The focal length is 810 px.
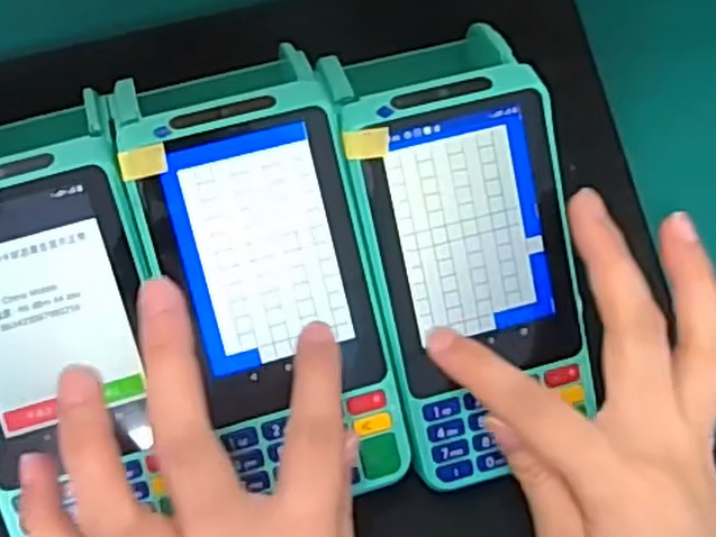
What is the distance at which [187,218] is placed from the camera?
0.28 meters

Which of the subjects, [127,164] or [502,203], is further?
[502,203]

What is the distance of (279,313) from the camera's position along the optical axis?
0.29 metres

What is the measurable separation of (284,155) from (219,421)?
3.76 inches

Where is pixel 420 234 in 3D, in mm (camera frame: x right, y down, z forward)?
(22, -12, 292)

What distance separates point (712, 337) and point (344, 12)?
18.7 centimetres

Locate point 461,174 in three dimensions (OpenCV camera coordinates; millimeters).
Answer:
(37, -33, 292)

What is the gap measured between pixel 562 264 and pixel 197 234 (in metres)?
0.13

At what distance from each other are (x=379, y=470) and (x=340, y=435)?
0.140ft

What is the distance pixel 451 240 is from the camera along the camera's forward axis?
0.29 meters

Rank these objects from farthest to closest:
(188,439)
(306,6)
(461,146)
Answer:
(306,6)
(461,146)
(188,439)

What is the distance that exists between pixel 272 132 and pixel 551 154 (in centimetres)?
10.1

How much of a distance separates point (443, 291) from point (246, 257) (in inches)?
2.84

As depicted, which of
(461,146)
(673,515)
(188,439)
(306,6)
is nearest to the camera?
(188,439)

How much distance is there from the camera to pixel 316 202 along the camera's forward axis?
0.935 ft

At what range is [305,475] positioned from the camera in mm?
251

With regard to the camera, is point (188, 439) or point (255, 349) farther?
point (255, 349)

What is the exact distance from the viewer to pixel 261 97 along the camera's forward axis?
28.0 centimetres

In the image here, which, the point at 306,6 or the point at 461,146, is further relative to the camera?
the point at 306,6

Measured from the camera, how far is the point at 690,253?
0.28 m

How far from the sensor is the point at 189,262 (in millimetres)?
277

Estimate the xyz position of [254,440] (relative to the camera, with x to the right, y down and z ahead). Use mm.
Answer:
(-37, 61, 287)

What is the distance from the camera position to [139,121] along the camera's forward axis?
275 millimetres
